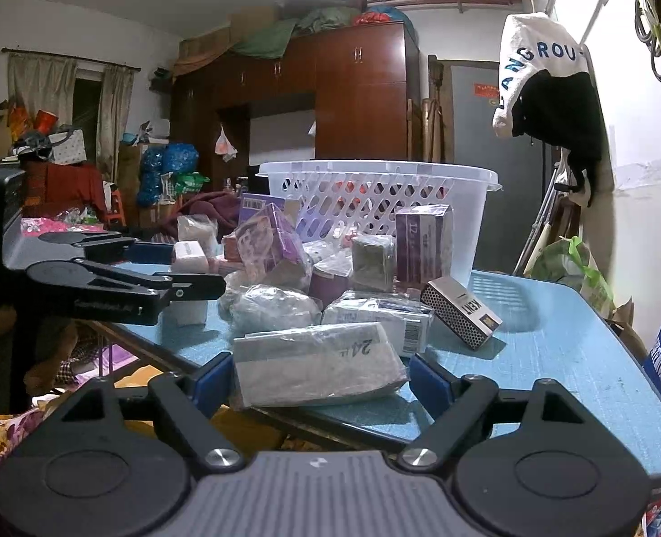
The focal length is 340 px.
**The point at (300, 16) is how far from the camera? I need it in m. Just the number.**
2.55

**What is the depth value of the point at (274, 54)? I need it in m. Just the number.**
2.64

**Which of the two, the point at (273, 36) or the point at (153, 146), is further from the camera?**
point at (153, 146)

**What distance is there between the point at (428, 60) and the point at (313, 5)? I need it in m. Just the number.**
1.20

